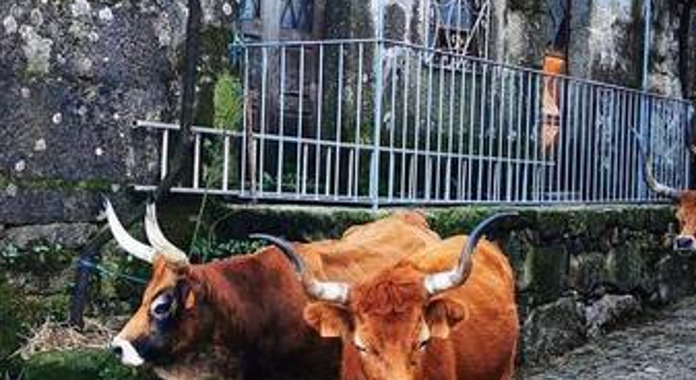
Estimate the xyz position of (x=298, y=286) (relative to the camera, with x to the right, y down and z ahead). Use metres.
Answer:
(-0.25, 0.48, 5.35)

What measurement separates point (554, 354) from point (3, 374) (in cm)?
475

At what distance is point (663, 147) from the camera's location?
10717 millimetres

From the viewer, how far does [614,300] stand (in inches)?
380

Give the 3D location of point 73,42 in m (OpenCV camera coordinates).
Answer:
(-1.48, -0.79, 5.87)

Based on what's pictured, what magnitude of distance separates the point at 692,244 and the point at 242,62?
402cm

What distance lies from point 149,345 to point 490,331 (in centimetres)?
159

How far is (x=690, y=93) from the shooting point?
1386cm

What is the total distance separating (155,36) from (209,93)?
20.9 inches

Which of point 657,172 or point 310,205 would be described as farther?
point 657,172

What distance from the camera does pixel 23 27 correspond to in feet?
18.5

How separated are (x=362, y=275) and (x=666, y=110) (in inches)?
255

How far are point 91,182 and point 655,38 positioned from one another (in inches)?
347

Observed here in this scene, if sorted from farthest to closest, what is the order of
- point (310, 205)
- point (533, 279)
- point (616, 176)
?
point (616, 176) → point (533, 279) → point (310, 205)

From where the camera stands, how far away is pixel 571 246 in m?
8.95

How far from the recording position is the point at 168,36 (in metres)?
6.42

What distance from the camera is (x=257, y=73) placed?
7494mm

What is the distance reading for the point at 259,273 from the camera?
5318mm

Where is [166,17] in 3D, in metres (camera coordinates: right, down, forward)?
(-1.07, -1.01, 6.40)

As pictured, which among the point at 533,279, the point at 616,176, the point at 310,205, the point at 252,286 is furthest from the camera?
the point at 616,176

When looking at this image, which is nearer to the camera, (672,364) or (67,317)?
(67,317)

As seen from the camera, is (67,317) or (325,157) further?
(325,157)

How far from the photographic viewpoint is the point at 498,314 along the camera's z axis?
5.22 meters
